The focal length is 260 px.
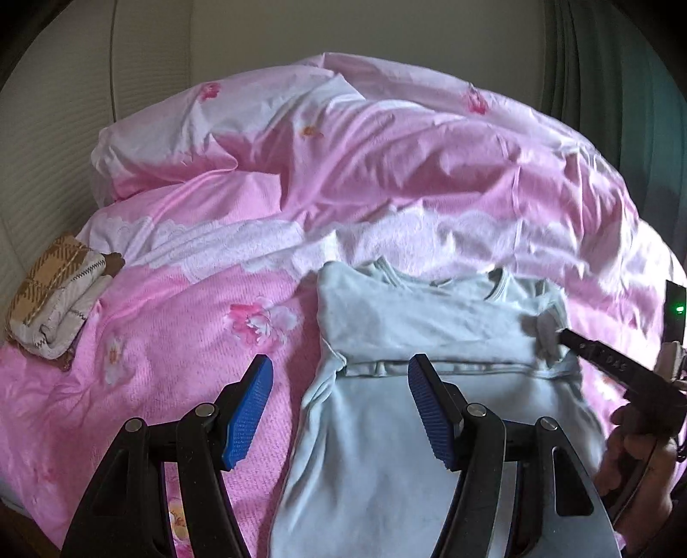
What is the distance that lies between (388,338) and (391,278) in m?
0.104

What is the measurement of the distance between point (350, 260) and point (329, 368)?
0.512 feet

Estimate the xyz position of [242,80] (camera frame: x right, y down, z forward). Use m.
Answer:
(-0.201, -0.440, 0.390)

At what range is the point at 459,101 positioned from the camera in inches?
15.40

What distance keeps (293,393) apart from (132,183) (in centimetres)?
56.5

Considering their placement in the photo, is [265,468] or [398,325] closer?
[265,468]

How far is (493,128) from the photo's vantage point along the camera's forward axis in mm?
355

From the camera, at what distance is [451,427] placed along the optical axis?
0.220ft

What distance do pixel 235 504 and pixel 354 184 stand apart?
43.6 centimetres

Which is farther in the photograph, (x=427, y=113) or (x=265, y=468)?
(x=427, y=113)

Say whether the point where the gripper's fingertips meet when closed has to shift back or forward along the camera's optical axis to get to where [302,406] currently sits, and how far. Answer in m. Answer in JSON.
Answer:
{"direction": "forward", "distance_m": 0.056}

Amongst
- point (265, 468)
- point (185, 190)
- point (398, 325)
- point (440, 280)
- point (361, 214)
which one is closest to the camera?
point (265, 468)

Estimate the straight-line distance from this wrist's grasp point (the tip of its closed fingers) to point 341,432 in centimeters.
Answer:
7.8

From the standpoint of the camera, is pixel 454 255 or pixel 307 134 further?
pixel 307 134

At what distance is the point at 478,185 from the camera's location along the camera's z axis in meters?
0.321

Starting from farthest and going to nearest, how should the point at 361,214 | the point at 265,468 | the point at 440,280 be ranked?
the point at 361,214 > the point at 440,280 > the point at 265,468

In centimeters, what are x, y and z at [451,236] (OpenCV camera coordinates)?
(15.2, -7.5, 33.0)

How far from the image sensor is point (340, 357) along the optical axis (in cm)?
19.7

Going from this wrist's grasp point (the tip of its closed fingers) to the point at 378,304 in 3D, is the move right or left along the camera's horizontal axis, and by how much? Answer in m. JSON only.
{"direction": "right", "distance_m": 0.036}

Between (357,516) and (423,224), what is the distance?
326mm

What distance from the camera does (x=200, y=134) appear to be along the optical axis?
0.400m

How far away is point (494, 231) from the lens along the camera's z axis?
32.0cm

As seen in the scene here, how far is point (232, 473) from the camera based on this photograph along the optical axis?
0.143m

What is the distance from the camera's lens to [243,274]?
0.286 m

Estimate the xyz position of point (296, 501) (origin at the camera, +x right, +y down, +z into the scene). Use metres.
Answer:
(-0.028, 0.137, 0.131)

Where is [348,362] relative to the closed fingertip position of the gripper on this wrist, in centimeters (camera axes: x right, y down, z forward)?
(0.7, 2.0, 7.0)

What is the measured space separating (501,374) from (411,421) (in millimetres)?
97
